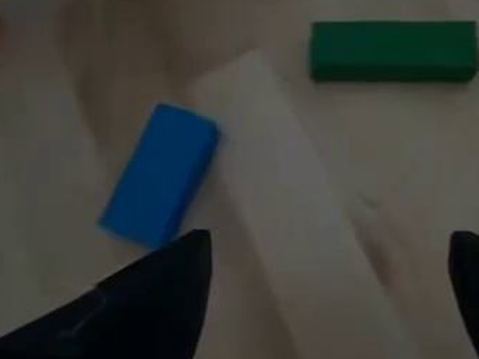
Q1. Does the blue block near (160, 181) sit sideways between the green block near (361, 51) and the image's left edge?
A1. yes

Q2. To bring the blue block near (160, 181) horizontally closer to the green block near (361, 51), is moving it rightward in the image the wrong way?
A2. no

